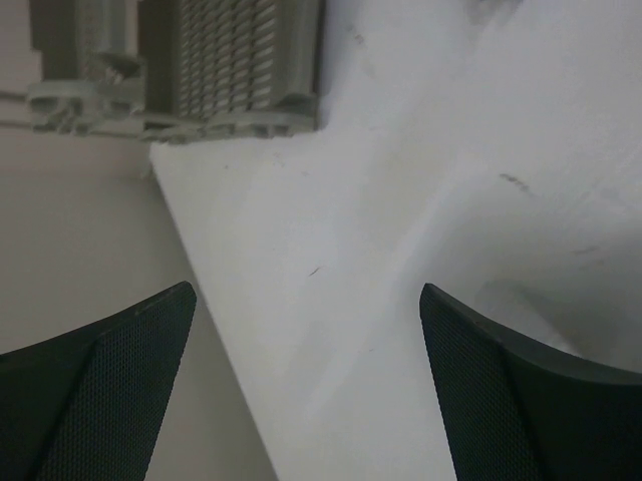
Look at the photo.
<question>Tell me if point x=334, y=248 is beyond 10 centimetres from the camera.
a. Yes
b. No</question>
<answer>a.</answer>
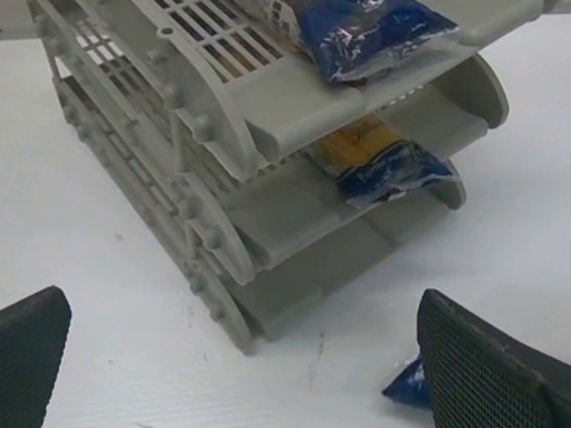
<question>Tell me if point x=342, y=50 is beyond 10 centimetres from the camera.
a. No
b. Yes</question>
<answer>b.</answer>
